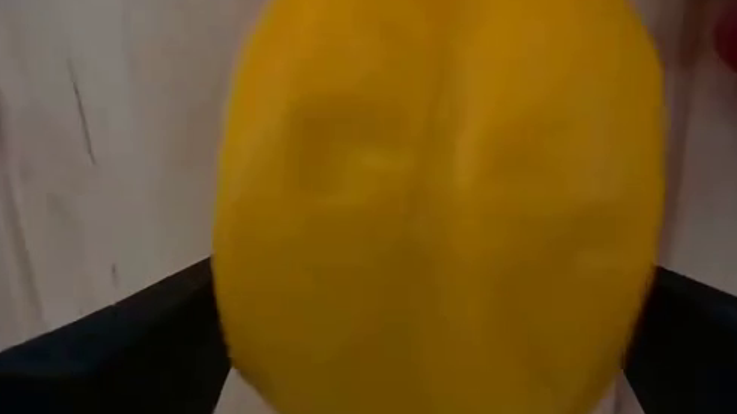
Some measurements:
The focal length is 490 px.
[INFO] depth of the yellow pepper located at x=437, y=199 (centimeters): 6.8
[INFO] viewer distance to point x=316, y=316 (centimeters): 7.4
[INFO] point x=114, y=325 depth from viewpoint (centimeters): 7.0
[INFO] point x=503, y=209 depth from viewpoint (centimeters): 6.7
[INFO] point x=277, y=20 depth from viewpoint (centimeters): 7.3
[INFO] camera-to-point x=594, y=81 distance (centimeters): 6.6
[INFO] point x=186, y=320 depth estimate (centimeters): 7.8
